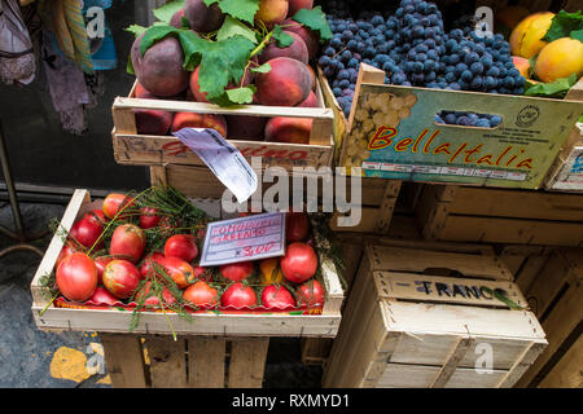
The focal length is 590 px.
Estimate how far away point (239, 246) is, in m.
0.964
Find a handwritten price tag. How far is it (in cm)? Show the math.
Pixel: (244, 239)
Opposite edges: (202, 250), (284, 229)
Apparent size = √((284 − 202)² + (250 − 229)²) = 85 px
Actual size ≈ 13.8 cm
Depth = focal length × actual size ÷ apparent size = 590 × 13.8 ÷ 85 = 95.8 cm
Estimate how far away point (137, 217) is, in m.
1.030
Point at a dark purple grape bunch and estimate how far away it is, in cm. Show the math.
Pixel: (478, 65)
Opposite edges: (443, 56), (524, 79)
Apparent size = √((524 − 443)² + (79 − 56)²) = 84 px
Actual size ≈ 12.7 cm
Depth = focal length × actual size ÷ apparent size = 590 × 12.7 ÷ 84 = 89.2 cm
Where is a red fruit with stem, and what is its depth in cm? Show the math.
Pixel: (77, 277)
Opposite edges: (77, 252), (77, 300)
Apparent size = 300 − 252 = 48 px
Actual size ≈ 7.0 cm
Depth = focal length × actual size ÷ apparent size = 590 × 7.0 ÷ 48 = 86.0 cm
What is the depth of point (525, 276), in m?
1.242
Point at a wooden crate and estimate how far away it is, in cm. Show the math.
Pixel: (179, 325)
Opposite edges: (31, 286), (337, 325)
Apparent size = √((337 − 31)² + (325 − 286)²) = 308 px
Actual size ≈ 47.1 cm
Depth = focal length × actual size ÷ apparent size = 590 × 47.1 ÷ 308 = 90.2 cm
